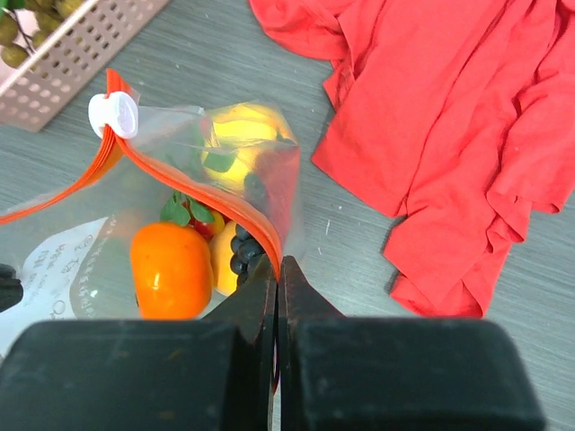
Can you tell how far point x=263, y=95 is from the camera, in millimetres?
377 millimetres.
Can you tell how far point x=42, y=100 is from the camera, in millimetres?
328 millimetres.
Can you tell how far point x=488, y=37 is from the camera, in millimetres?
345 millimetres.
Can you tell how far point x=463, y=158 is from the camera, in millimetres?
353 millimetres.
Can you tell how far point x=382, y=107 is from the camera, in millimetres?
355 millimetres.
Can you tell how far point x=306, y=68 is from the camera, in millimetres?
378 millimetres.
